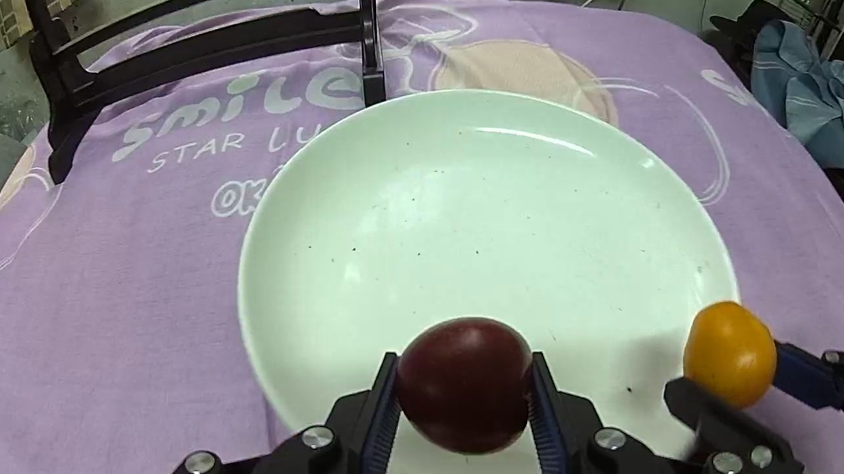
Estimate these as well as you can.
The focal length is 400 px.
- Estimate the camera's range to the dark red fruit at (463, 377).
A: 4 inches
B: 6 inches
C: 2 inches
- A
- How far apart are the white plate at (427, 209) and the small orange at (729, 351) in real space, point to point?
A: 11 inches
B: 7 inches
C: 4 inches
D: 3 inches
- B
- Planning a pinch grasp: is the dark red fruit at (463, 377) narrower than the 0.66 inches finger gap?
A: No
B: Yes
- A
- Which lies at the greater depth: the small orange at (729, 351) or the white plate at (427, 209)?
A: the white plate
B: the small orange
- A
